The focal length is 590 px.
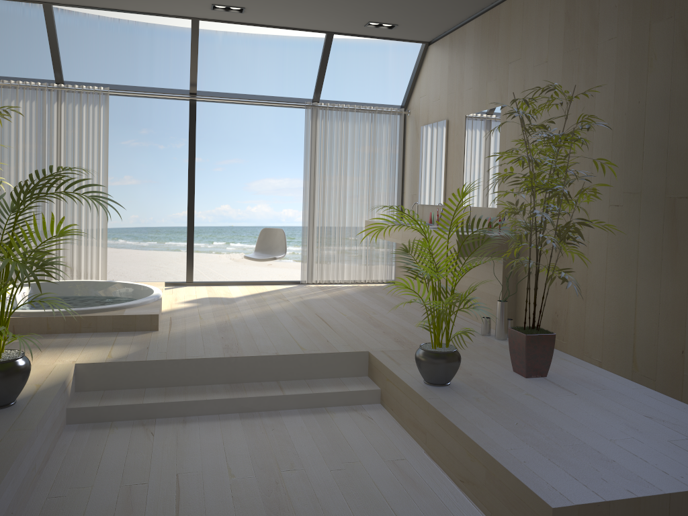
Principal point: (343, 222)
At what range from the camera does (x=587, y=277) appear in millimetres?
3926

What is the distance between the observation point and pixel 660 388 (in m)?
3.32

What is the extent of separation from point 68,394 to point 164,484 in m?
1.03

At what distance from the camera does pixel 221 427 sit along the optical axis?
10.9ft

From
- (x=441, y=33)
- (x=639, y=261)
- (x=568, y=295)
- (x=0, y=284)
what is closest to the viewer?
(x=0, y=284)

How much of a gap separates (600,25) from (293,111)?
13570 millimetres

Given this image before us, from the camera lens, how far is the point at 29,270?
2.59 m

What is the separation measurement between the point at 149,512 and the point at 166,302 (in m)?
3.34

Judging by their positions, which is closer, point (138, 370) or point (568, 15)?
point (138, 370)

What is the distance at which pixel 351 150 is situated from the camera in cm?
692

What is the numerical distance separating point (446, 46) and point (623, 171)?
9.72ft

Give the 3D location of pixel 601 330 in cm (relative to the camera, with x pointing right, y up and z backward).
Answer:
(164, -69, -379)

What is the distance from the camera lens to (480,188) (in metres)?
5.37

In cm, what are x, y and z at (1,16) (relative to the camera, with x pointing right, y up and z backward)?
(-807, 485, -1402)

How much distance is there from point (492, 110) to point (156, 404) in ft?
11.7

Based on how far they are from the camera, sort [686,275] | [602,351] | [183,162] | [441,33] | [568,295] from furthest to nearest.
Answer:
[183,162]
[441,33]
[568,295]
[602,351]
[686,275]

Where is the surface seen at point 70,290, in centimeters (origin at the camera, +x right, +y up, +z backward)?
(-261, -65, -568)

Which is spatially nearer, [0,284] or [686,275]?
[0,284]

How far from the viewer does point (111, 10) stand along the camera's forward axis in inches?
222

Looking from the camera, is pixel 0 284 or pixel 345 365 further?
pixel 345 365

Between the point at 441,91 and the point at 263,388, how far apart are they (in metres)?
3.77

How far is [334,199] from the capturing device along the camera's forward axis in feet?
22.6

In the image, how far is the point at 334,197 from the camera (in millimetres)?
6884
